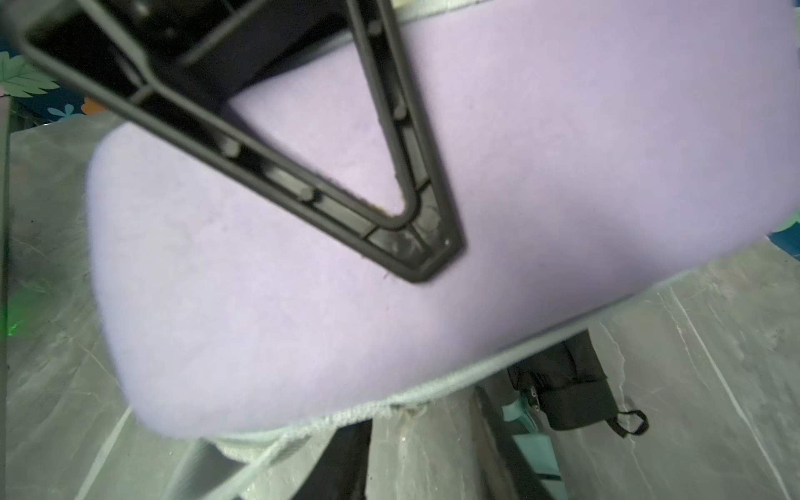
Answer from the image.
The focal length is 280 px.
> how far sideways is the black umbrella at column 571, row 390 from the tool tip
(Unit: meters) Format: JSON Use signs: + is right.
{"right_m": 0.11}
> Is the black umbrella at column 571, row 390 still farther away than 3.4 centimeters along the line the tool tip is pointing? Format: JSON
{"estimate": true}
